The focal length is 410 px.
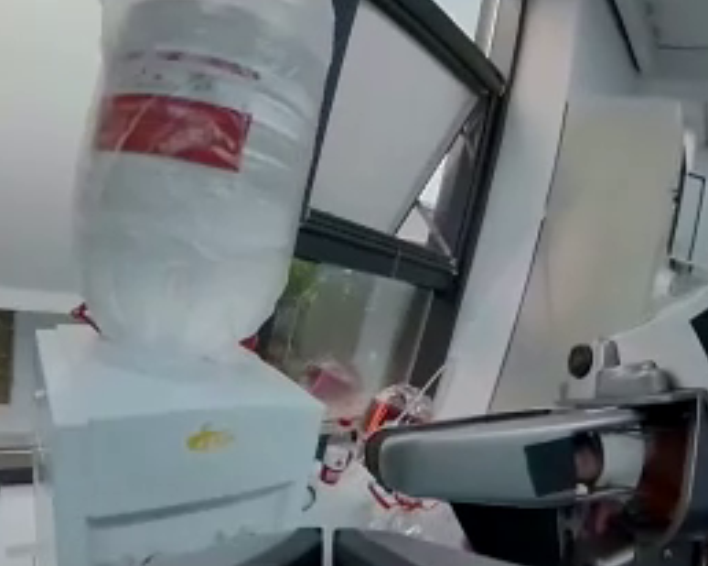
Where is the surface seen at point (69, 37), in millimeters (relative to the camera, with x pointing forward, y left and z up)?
(671, 549, 507)

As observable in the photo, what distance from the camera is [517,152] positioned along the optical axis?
162.0 cm

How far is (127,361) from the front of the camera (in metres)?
0.390

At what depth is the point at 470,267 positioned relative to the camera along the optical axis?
1.681 meters

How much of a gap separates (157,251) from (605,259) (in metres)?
1.439

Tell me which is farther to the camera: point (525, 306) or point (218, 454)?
point (525, 306)

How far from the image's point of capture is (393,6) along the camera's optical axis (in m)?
1.203

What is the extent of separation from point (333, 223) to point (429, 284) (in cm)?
57.0

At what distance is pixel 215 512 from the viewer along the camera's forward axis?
1.274 ft

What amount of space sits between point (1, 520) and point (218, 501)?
58.4 cm

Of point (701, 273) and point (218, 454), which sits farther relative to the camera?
point (701, 273)

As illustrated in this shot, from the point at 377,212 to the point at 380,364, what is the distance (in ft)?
2.204

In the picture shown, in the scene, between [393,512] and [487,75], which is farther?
[487,75]

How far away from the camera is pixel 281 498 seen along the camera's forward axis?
17.75 inches

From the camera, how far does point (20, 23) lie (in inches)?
23.67

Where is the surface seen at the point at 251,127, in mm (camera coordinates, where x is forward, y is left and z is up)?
(372, 94, 146)

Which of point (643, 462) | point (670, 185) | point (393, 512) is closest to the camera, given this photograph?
point (643, 462)

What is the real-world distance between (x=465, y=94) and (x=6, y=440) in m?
1.917

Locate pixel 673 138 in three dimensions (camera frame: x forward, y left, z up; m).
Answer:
(1.240, -1.104, 0.524)

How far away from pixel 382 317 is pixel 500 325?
0.475m

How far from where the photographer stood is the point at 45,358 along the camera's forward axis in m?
0.365

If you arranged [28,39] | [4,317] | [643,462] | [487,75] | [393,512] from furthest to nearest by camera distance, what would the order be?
[487,75], [393,512], [4,317], [28,39], [643,462]

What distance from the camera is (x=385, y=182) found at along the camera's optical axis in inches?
57.87
